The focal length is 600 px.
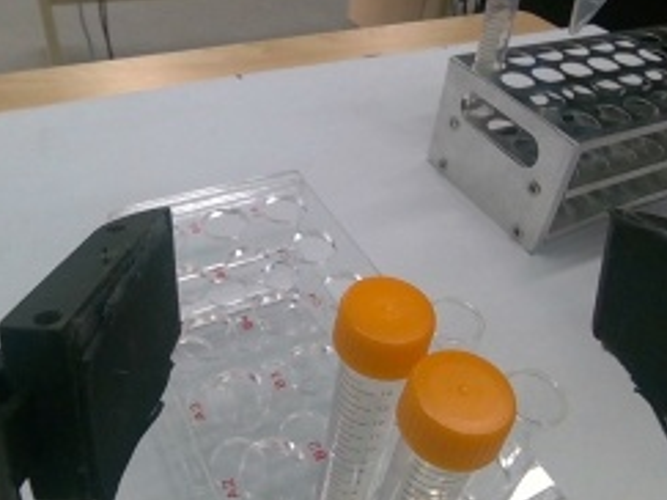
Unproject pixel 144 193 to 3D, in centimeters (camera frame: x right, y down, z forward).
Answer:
(-10.9, -3.3, 34.2)

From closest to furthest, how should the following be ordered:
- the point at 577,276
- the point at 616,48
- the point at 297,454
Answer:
the point at 297,454 < the point at 577,276 < the point at 616,48

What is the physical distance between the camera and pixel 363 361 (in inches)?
4.85

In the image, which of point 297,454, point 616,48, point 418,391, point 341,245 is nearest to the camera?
point 418,391

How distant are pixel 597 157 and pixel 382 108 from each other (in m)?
0.176

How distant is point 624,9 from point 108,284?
56.63 inches

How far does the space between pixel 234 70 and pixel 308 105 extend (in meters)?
0.111

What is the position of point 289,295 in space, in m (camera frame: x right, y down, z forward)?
(-0.015, 0.015, 0.200)

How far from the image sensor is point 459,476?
0.116m

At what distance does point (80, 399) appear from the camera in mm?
66

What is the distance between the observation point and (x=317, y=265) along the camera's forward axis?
212 mm

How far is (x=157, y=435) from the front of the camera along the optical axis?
0.231 metres

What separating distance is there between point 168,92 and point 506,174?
0.250 m

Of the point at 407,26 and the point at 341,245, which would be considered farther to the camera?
the point at 407,26

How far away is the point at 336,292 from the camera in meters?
0.204

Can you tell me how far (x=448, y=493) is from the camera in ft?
0.399

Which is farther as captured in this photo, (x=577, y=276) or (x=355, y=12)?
(x=355, y=12)

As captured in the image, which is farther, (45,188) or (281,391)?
(45,188)

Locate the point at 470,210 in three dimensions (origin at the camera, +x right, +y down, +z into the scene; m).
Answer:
(0.082, -0.024, 0.360)

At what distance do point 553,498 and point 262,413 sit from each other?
0.257ft

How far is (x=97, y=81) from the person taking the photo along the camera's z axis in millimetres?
475

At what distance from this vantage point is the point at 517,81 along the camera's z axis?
0.330 m
